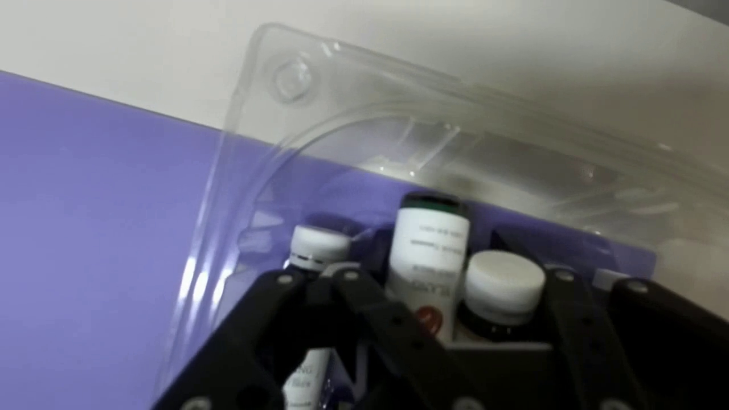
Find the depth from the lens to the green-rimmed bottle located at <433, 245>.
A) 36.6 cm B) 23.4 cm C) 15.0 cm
C)
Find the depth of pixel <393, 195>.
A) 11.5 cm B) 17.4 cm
B)
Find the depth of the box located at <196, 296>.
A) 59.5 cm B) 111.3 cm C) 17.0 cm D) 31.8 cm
C)
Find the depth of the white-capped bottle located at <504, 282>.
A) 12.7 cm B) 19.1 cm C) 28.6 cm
A)
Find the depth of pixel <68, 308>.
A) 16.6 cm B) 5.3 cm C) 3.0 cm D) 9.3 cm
A)
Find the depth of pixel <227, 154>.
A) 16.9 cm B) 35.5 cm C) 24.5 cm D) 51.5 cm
A)
